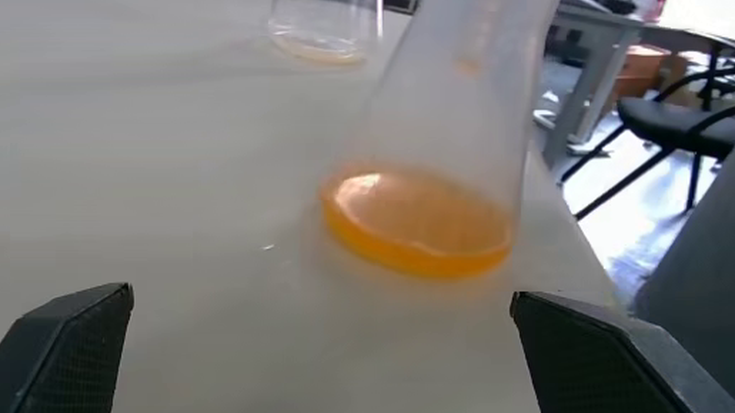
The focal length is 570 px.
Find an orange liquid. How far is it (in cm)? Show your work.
Position in the image: (424, 229)
Edge pixels: (324, 186), (504, 255)
Size in the image = √((504 − 324)² + (255 − 186)²) = 193 px
Physical size ≈ 8.2 cm
Depth = focal length × physical size ÷ size in the image = 570 × 8.2 ÷ 193 = 24.2 cm
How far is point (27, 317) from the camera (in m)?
0.07
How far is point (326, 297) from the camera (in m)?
0.20
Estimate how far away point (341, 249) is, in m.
0.23
